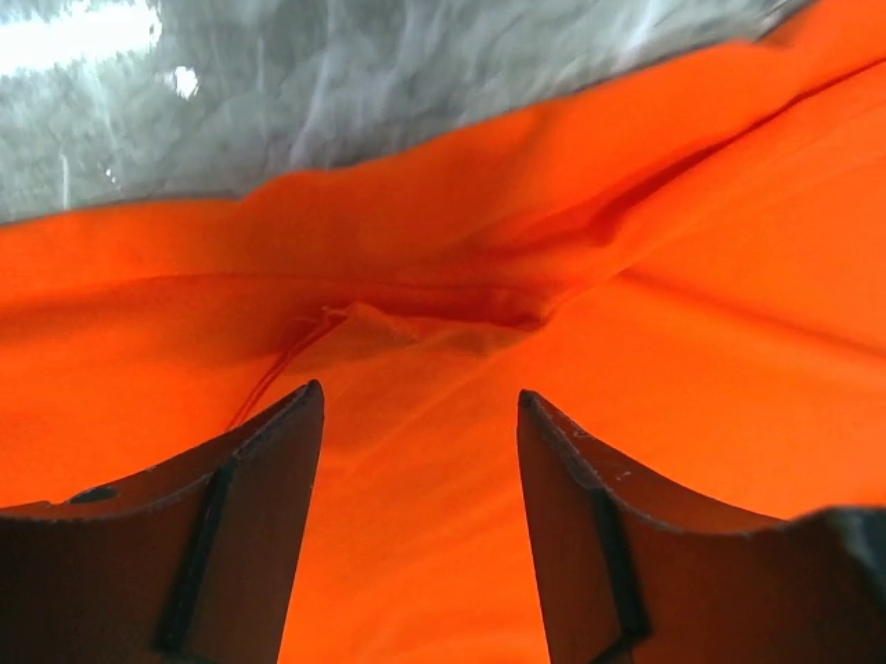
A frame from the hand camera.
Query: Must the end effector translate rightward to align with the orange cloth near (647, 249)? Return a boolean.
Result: true
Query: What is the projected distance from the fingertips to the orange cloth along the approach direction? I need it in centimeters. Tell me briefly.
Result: Something like 5.2 centimeters.
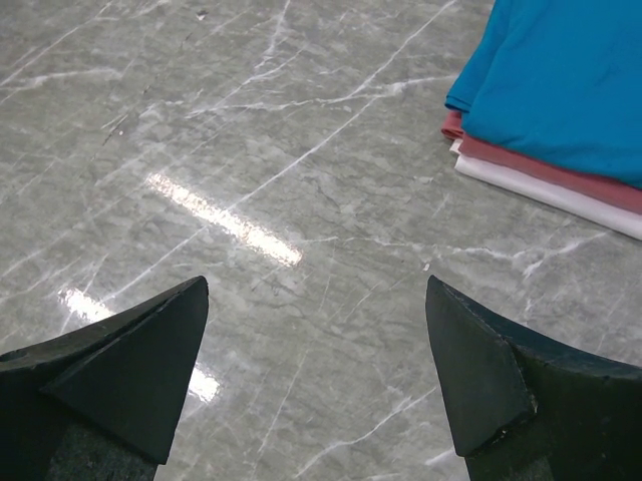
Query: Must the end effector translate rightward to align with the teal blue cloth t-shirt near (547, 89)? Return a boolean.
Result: true
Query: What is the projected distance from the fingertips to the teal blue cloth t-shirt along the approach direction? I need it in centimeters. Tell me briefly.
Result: Something like 21.0 centimeters.
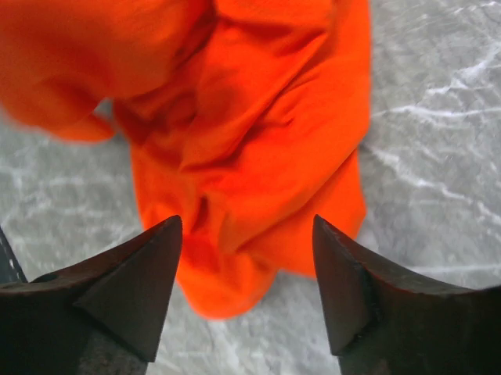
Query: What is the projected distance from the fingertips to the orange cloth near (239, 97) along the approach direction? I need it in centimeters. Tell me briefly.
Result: Something like 5.6 centimeters.
